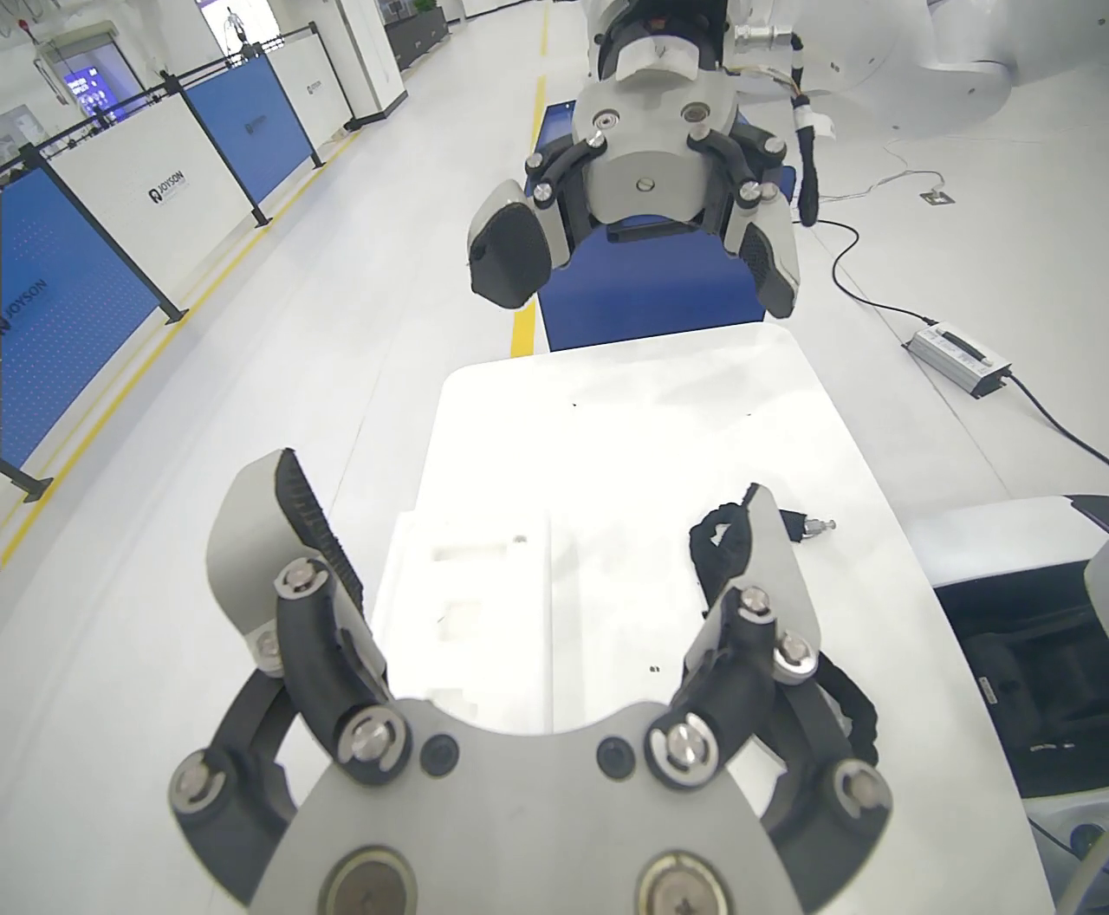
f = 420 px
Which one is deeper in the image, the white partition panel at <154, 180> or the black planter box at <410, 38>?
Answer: Looks like the black planter box.
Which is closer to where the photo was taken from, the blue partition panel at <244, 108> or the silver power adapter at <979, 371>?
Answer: The silver power adapter is nearer.
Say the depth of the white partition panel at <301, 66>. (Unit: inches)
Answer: The white partition panel at <301, 66> sits about 154.1 in away.
